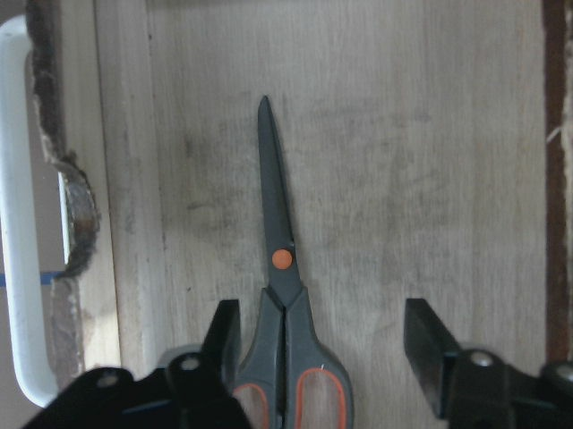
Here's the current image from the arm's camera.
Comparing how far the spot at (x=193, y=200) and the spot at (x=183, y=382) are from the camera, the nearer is the spot at (x=183, y=382).
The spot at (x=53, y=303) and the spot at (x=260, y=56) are 14.1 cm apart.
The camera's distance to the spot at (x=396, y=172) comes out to 20.9 cm.
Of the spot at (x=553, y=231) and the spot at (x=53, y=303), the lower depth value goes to the spot at (x=53, y=303).
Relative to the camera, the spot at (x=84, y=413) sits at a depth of 8.7 cm.
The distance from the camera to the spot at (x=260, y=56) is 20.5 cm.
